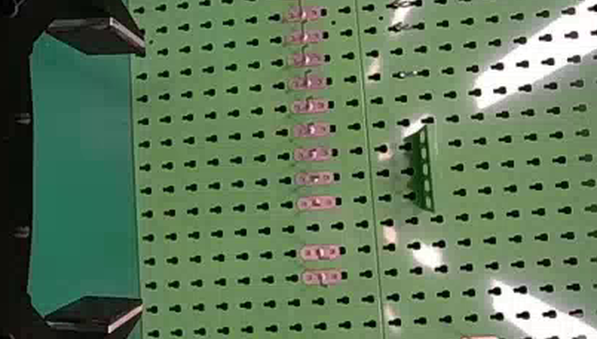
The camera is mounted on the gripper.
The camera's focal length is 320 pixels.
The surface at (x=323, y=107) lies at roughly 0.667 metres from the camera.
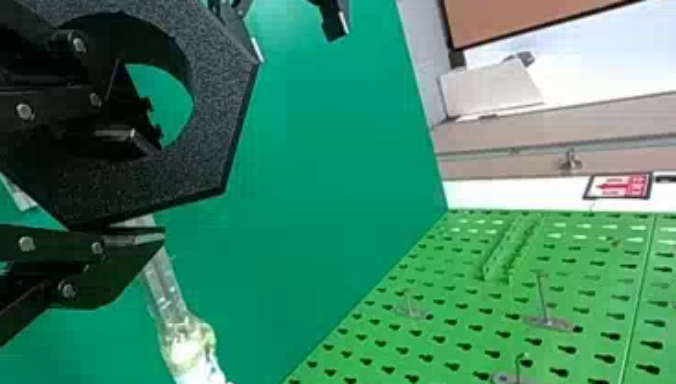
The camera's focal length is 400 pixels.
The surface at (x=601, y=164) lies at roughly 1.446 metres from the camera.
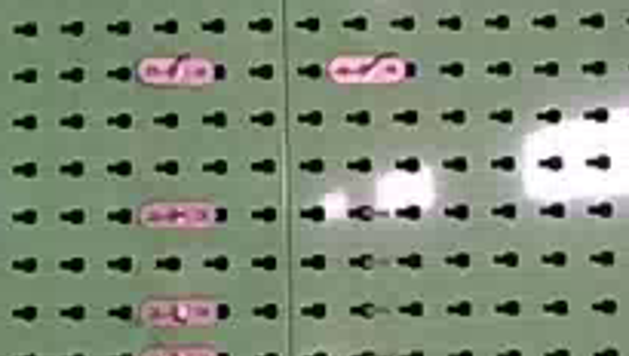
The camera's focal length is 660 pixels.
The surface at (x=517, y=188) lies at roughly 0.737 metres from the camera.
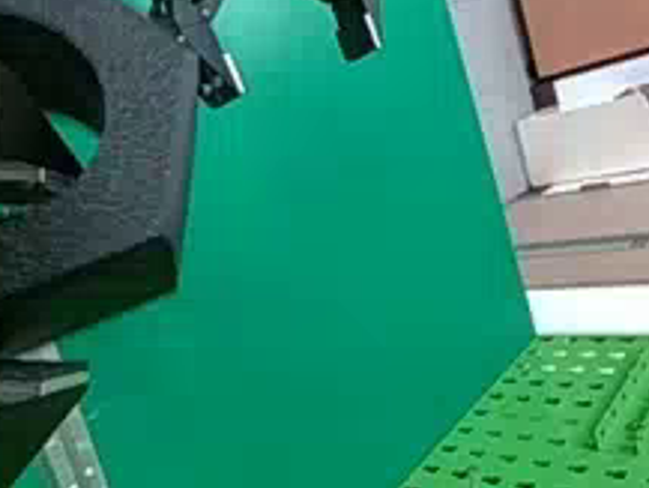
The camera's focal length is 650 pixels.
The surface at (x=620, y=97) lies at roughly 2.572 metres from the camera.
